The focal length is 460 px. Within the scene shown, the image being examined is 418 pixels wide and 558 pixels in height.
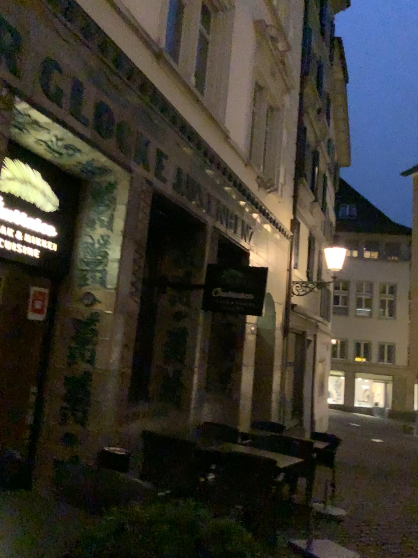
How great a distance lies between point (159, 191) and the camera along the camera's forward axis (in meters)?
4.88

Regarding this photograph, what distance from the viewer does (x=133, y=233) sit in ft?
14.5

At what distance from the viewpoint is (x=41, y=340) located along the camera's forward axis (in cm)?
436

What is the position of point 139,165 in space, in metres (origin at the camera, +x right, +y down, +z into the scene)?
(-0.69, -1.07, 4.59)

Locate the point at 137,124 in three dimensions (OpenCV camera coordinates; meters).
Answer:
(-0.70, -1.47, 4.54)

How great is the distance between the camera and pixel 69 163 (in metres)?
3.93

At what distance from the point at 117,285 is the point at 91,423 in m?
1.27

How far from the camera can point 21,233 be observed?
12.4 feet

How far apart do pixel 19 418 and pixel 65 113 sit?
2.84m

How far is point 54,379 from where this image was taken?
420 cm

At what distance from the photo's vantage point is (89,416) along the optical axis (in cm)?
416

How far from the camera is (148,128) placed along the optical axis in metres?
4.71

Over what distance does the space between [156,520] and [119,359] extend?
2934mm

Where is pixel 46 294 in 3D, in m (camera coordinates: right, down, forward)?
(-1.54, 0.20, 4.37)

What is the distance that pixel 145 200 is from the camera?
471cm
